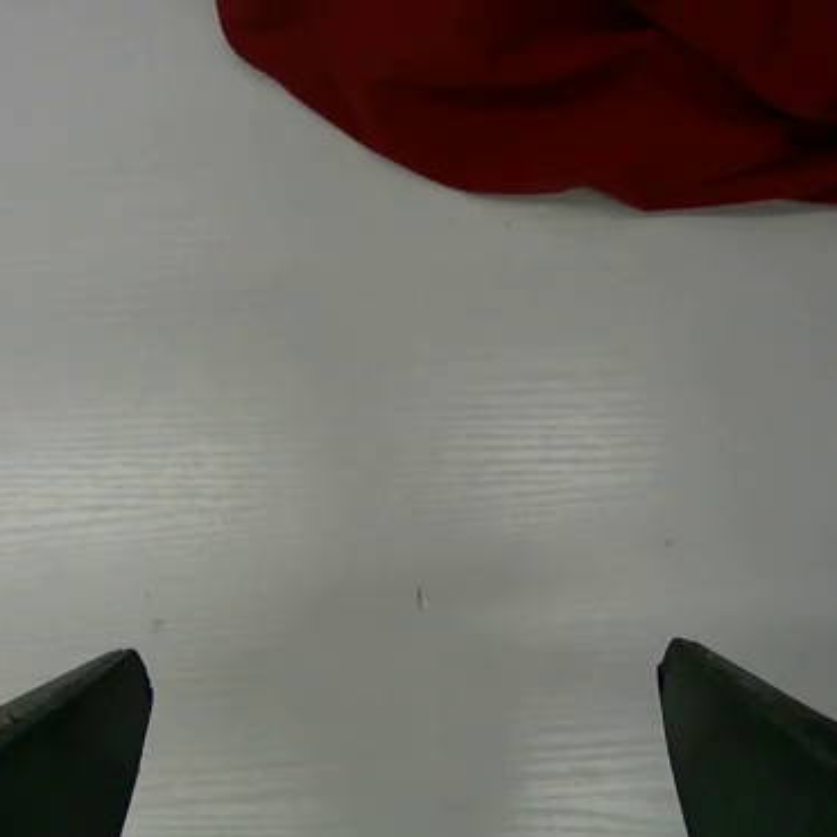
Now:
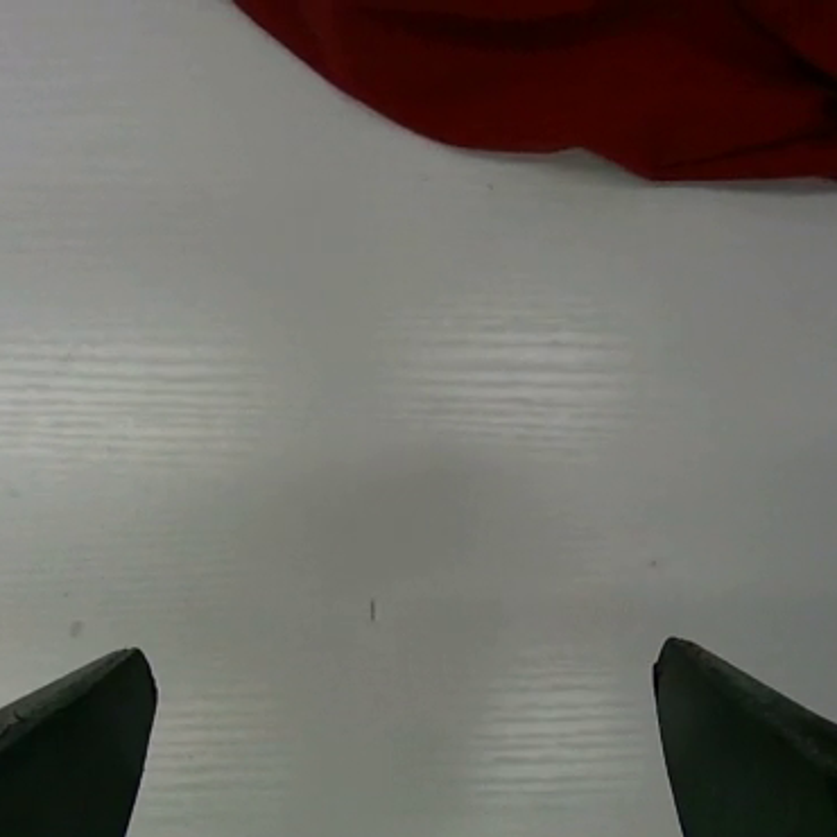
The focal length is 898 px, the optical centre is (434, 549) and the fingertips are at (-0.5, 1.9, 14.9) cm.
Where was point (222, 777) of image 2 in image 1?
[270, 809]
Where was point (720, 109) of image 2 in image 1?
[698, 146]
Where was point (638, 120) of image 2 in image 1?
[629, 160]
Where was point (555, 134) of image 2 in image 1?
[560, 177]
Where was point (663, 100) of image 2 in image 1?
[650, 141]
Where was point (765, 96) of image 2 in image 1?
[734, 132]
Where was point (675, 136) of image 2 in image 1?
[662, 171]
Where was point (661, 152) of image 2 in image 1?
[651, 186]
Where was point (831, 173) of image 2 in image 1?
[796, 195]
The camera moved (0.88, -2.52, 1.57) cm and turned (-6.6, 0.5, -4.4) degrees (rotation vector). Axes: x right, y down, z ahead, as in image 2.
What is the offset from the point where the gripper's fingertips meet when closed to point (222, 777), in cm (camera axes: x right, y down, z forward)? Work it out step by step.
Match in image 1: (270, 809)
Lens distortion: small
Corrected for the turn = (270, 809) rotated by (6.6, -0.5, 4.4) degrees = (251, 687)
Shift in y = 687 - 777 = -90 px
Pixels from centre = 687 - 549 = 138 px
Depth = (focal length * move down - pixels from centre * move ahead) / shift = (898 * (-2.52) - 138 * 1.57) / (-90) = (-2262.96 - 216.66) / (-90) = -2479.62 / (-90) = 27.6 cm
Right of the camera = (x - centre x) * depth / focal length = (222 - 434) * 27.6 / 898 = -6.5 cm
Down from the camera = (y - centre y) * depth / focal length = (777 - 549) * 27.6 / 898 = 7.0 cm
From the fingertips = (right, down, depth) - fingertips = (-6.5, 7.0, 27.6) - (-0.5, 1.9, 14.9) = (-6.0, 5.1, 12.7) cm
Between the fingers? no
